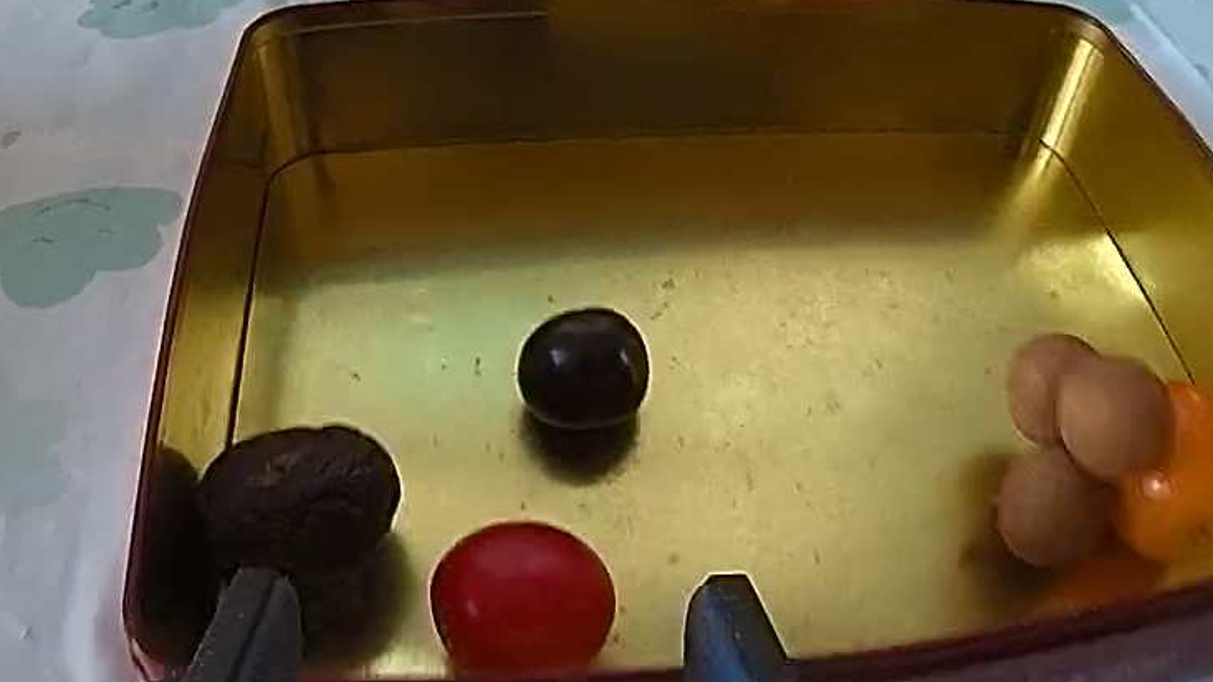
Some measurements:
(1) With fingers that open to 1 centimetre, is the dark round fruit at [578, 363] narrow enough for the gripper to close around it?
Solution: no
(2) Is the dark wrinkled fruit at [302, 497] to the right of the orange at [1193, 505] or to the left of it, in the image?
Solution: left
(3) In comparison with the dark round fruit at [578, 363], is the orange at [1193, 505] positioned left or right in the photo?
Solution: right
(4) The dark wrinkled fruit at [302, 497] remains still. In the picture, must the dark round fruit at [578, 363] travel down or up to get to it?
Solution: down
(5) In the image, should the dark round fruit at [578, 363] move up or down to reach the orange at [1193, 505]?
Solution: down
